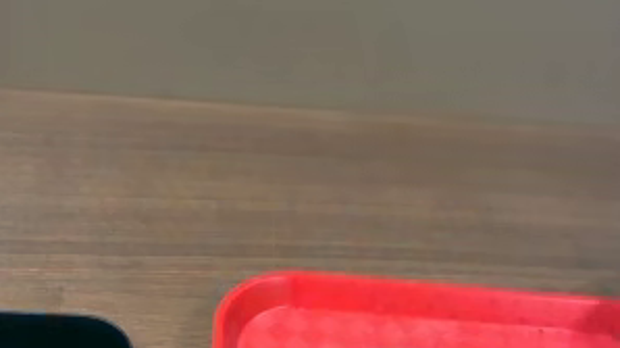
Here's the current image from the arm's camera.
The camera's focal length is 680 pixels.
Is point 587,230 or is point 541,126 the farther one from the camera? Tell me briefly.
Of point 587,230 and point 541,126, the one farther from the camera is point 541,126.
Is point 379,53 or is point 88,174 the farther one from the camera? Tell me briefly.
Of point 379,53 and point 88,174, the one farther from the camera is point 379,53.
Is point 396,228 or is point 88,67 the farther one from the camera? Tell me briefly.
Of point 396,228 and point 88,67, the one farther from the camera is point 88,67.
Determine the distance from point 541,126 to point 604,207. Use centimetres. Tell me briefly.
The segment joining point 541,126 and point 604,207 has a length of 14.1 cm.
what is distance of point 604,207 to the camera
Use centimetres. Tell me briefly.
The range from the camera to point 604,207 is 54.1 cm.
